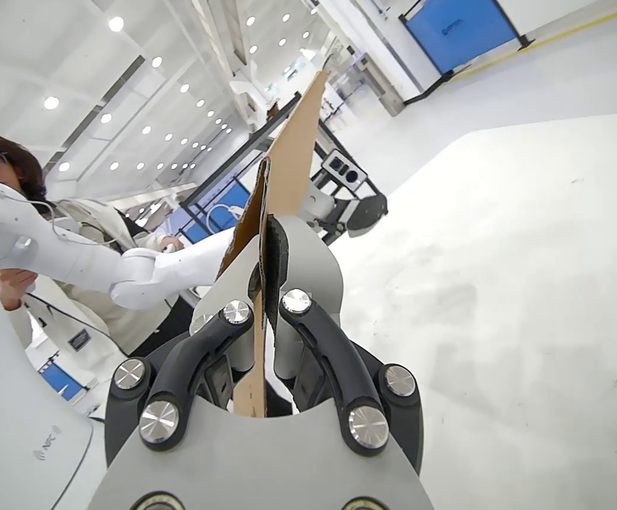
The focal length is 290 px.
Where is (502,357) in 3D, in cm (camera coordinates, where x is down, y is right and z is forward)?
(9.1, 17.1, 27.2)

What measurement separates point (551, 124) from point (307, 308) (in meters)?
0.592

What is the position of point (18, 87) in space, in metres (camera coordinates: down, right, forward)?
(-1.680, -2.933, 2.329)

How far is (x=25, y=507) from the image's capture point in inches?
8.65

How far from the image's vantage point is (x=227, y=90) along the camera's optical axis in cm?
507.4

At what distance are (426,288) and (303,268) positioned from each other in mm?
346

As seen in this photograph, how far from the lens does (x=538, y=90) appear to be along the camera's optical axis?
6.527 feet

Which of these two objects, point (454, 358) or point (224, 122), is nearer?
point (454, 358)

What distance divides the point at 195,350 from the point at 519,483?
9.75 inches

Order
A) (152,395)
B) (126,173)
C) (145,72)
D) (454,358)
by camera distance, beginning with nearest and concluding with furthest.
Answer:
(152,395)
(454,358)
(145,72)
(126,173)

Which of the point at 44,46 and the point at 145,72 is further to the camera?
the point at 145,72

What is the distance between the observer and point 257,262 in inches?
4.18

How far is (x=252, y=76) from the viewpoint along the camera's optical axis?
4833mm

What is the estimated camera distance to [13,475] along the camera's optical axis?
22.3 centimetres

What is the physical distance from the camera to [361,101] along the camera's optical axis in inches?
180.41

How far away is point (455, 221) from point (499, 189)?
0.077m

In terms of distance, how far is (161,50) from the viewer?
11.606 feet

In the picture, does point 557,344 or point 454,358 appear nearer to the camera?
point 557,344

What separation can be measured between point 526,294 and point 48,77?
4211mm

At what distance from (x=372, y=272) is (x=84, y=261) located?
0.500 metres

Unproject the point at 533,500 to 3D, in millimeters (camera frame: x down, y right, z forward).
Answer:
(155, 142, 189)

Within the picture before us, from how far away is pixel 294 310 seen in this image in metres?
0.083

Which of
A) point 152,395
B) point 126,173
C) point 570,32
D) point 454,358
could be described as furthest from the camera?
point 126,173
